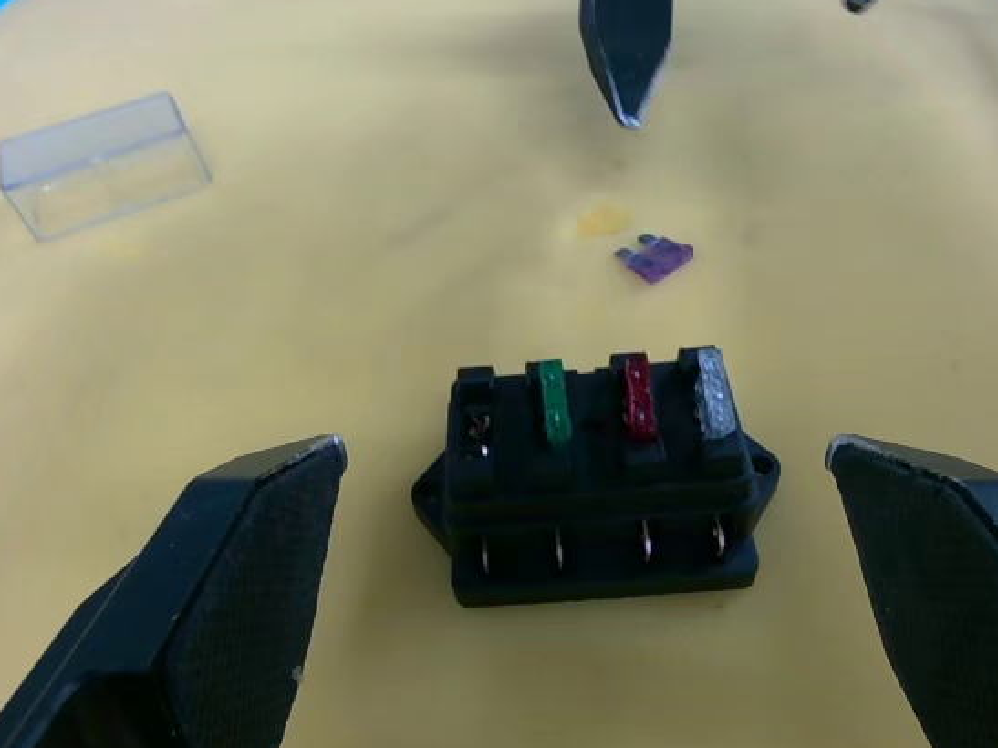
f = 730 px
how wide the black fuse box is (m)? 0.046
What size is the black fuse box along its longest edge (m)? 0.083
